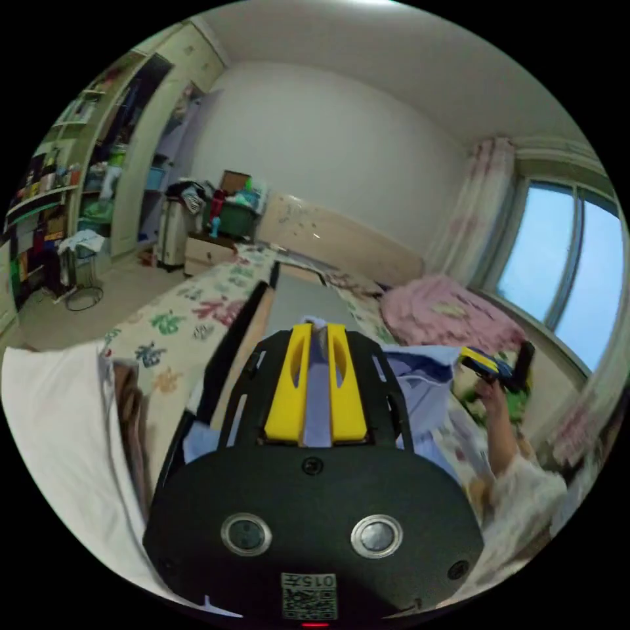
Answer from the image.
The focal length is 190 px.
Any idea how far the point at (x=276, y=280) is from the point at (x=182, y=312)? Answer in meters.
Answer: around 0.70 m
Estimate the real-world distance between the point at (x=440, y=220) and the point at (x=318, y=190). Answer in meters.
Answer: around 1.66 m
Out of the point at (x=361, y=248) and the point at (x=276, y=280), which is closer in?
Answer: the point at (x=276, y=280)
